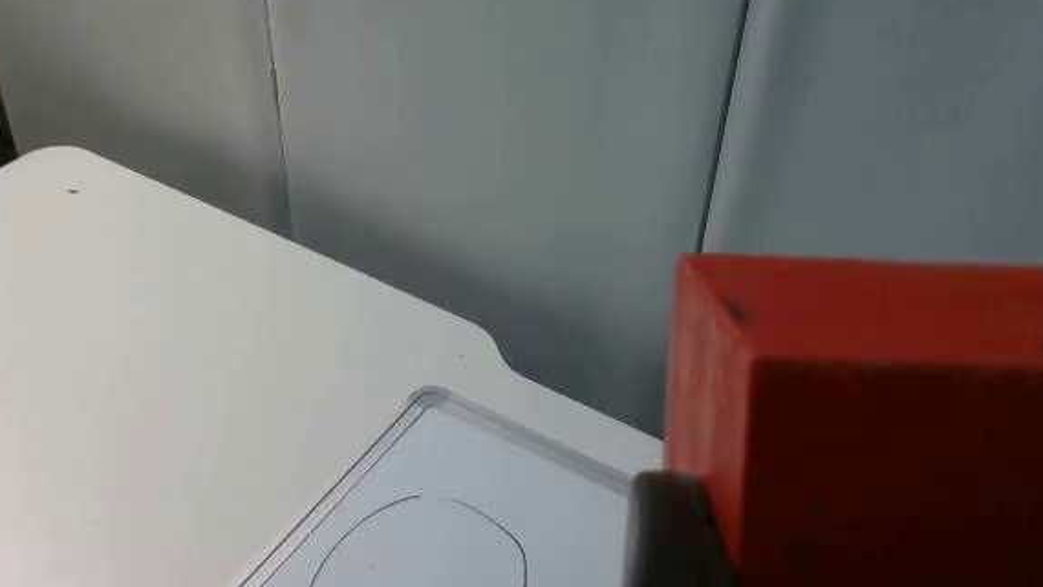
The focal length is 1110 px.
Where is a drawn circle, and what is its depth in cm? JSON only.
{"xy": [423, 584], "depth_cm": 68.4}
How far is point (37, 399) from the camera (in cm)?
80.1
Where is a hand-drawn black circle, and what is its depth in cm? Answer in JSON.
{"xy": [390, 516], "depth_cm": 72.4}
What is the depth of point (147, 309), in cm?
88.3
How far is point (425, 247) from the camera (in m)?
0.952
